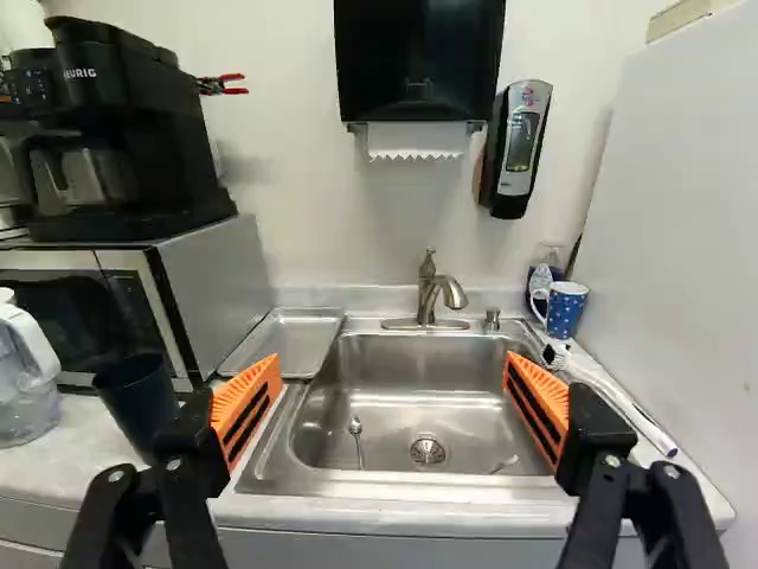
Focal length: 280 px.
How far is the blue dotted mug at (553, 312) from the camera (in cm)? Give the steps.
Physical span ≈ 14.7 cm
Endpoints: (547, 333), (563, 281)
Span in pixels = sqrt((563 - 547)^2 + (333 - 281)^2) = 54 px
Depth = focal length * physical span / span in pixels = 280 * 14.7 / 54 = 76.2 cm
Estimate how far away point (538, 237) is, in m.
0.821
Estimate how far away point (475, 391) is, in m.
0.832
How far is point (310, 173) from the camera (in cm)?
78.0
